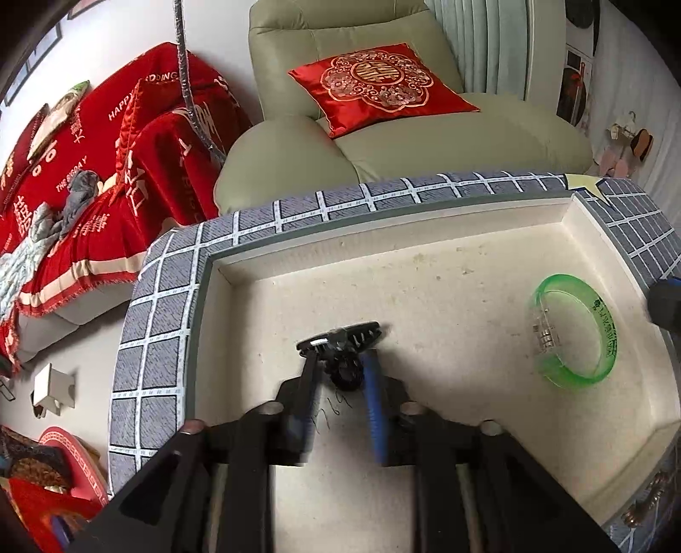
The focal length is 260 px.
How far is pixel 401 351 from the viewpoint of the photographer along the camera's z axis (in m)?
0.131

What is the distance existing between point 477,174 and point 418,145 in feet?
0.914

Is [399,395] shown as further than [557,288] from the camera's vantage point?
No

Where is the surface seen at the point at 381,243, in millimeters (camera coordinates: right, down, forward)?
(24, -30, 164)

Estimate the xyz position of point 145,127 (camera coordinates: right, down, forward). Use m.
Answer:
(-0.486, -0.400, 0.409)

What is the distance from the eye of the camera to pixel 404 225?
0.156 metres

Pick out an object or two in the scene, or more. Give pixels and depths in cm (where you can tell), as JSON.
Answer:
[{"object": "cream tray", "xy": [383, 243], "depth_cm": 16.4}, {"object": "red throw", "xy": [107, 170]}, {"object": "green armchair", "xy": [426, 149], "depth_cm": 42.9}, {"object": "red cushion", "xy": [379, 85], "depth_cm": 50.8}, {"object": "bangle", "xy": [570, 332]}, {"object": "black hair clip", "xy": [341, 340], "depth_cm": 12.5}]

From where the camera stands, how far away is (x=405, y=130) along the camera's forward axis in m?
0.480

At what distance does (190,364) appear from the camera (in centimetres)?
11.1

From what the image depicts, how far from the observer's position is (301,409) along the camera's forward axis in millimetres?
78

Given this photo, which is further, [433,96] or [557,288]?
[433,96]

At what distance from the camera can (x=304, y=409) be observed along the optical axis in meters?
0.078

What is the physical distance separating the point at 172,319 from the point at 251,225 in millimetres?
102

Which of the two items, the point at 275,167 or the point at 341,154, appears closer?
the point at 275,167

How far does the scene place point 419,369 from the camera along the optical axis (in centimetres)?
12.4

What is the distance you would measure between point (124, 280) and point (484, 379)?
3.018ft

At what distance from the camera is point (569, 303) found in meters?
0.127

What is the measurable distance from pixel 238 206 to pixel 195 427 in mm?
371
